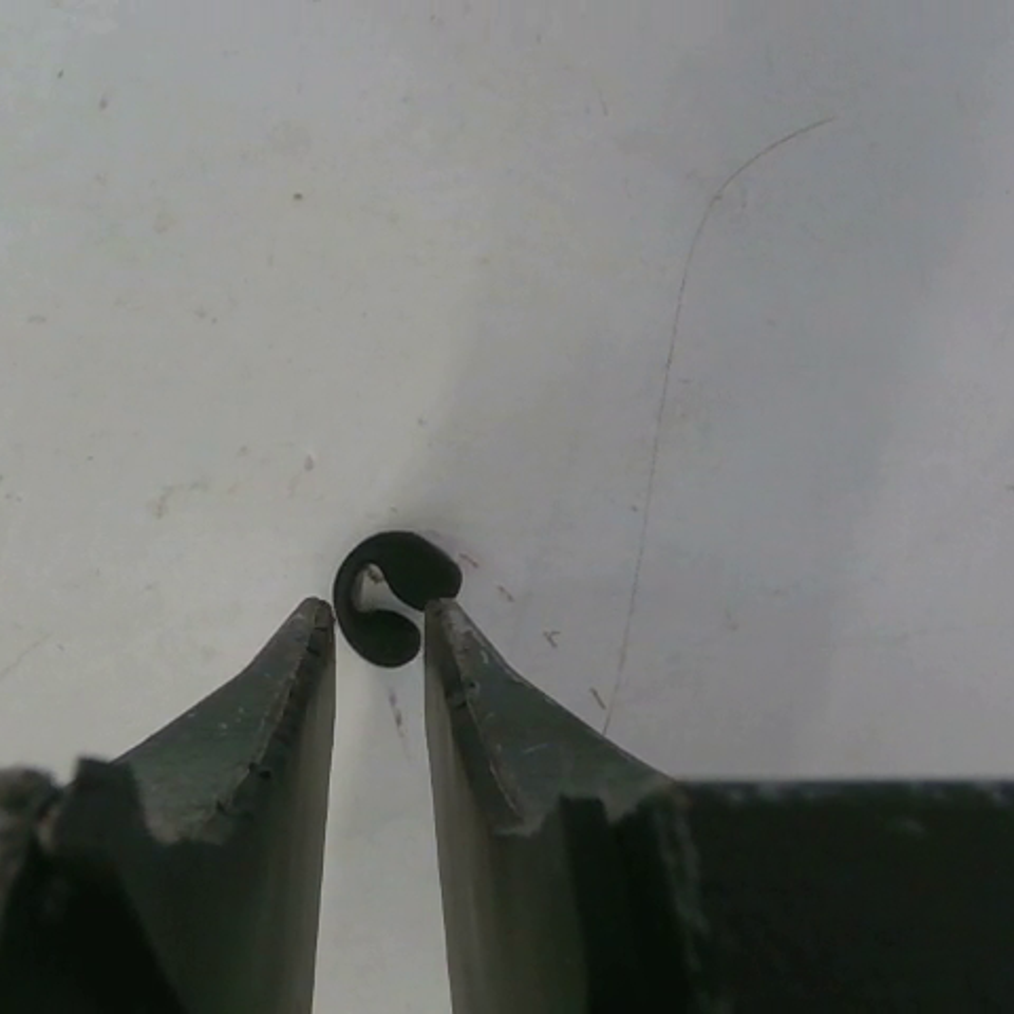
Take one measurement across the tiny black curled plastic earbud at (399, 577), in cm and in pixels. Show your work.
True size ~ 2.6 cm
Endpoints: (352, 648), (425, 539)
Size in pixels = sqrt((425 - 352)**2 + (648 - 539)**2) = 131 px
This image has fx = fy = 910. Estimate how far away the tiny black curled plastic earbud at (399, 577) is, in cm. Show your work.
Distance from the camera = focal length * true size / size in pixels = 910 * 2.6 / 131 = 18.1 cm
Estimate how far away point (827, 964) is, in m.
0.030
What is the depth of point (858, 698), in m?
0.227
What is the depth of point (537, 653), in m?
0.199
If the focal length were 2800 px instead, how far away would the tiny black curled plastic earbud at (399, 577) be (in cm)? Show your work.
Distance from the camera = focal length * true size / size in pixels = 2800 * 2.6 / 131 = 55.6 cm
